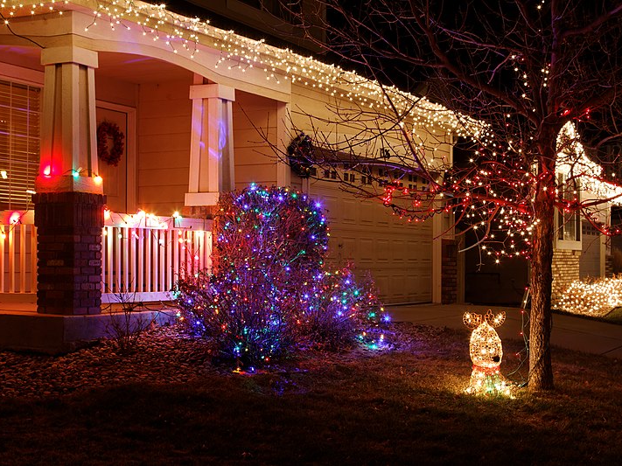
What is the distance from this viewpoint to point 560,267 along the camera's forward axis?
17.3 metres

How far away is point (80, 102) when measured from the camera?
848cm

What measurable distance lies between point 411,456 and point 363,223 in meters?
8.49

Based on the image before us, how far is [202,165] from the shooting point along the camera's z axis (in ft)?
34.6

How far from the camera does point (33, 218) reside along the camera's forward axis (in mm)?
8665

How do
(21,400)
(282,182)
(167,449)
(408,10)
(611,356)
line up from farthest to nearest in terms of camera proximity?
(282,182)
(611,356)
(408,10)
(21,400)
(167,449)

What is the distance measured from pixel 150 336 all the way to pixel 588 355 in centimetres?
529

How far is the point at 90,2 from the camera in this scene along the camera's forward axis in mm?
8491

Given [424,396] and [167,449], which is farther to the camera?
[424,396]

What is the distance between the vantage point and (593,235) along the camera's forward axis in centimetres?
2071

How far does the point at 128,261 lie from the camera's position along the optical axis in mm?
9358

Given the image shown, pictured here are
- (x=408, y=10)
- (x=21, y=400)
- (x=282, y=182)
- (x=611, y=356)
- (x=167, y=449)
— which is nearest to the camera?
(x=167, y=449)

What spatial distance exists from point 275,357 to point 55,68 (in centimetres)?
395

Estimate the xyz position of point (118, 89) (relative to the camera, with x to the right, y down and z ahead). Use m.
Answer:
(-2.86, -2.13, 11.56)

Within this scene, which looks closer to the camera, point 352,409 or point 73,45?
point 352,409

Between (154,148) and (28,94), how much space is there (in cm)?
200

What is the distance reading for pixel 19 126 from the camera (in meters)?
10.6

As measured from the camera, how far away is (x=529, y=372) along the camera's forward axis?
7.16m

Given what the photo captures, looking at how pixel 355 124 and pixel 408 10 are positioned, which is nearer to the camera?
pixel 408 10

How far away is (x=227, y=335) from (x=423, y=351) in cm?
262

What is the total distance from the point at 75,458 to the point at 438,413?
286cm

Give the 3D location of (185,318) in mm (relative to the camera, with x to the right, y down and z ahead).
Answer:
(-1395, 950, 8606)

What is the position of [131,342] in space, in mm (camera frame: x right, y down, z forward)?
(-1833, 1118, 7943)
